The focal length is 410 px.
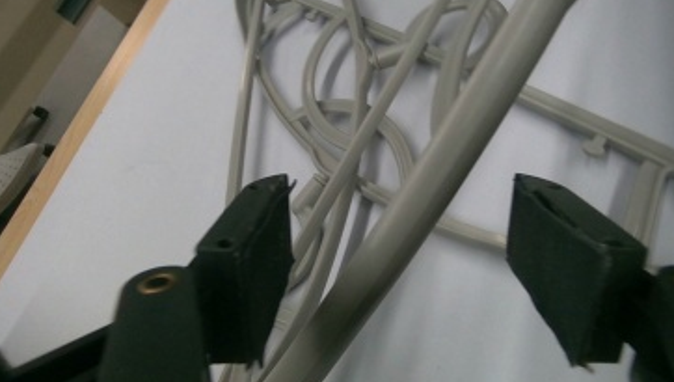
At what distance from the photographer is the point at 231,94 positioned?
0.338 m

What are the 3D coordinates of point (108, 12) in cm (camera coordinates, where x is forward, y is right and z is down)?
(207.5, -115.2, -90.6)

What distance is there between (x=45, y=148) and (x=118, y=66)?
1.485m

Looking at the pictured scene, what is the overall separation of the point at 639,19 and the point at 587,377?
18.1 centimetres

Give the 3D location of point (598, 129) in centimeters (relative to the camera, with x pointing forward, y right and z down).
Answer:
(18.2, 12.3, -2.9)

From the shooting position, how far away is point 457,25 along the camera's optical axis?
0.255 meters

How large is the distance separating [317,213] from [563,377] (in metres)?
0.145

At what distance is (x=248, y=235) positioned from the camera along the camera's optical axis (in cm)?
7.7

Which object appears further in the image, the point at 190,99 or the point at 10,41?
the point at 10,41

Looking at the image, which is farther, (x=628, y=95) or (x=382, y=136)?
(x=382, y=136)

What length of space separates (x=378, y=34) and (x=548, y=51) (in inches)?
4.33

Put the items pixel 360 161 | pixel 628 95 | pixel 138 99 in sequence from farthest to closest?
pixel 138 99 → pixel 360 161 → pixel 628 95

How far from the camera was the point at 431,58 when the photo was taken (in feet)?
0.807

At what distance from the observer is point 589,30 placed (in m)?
0.212

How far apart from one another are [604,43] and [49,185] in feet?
1.701

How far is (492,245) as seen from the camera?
0.631 ft

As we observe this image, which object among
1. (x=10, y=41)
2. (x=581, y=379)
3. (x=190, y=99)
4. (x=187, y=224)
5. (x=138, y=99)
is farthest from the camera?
(x=10, y=41)

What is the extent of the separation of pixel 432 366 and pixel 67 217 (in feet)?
1.133

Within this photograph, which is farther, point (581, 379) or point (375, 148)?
point (375, 148)

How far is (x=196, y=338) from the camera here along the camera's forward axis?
0.058m

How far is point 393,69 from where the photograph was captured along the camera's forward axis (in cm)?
26.4

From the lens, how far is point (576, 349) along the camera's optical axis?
0.074 meters

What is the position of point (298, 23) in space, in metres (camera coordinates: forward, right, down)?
(0.336, -0.032, -0.140)
